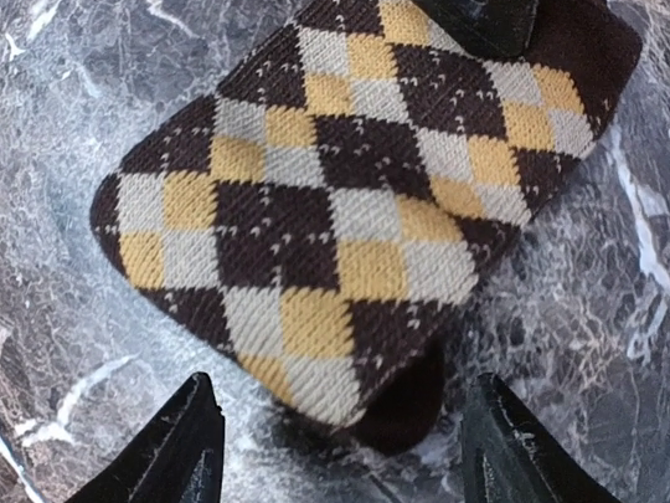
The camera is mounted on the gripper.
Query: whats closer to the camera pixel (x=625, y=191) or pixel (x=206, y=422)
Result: Pixel (x=206, y=422), by the look of it.
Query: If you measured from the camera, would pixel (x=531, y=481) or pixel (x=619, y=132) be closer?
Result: Pixel (x=531, y=481) is nearer the lens.
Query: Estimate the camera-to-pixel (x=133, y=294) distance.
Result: It's about 4.5in away.
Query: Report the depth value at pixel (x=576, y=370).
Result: 4.1in.
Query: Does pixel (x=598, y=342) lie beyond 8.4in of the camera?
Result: No.
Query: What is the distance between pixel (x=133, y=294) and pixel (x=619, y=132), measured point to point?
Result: Close to 5.9in.
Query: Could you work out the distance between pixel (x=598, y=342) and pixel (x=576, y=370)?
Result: Roughly 0.4in.
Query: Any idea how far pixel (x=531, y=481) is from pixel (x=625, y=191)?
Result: About 3.6in.
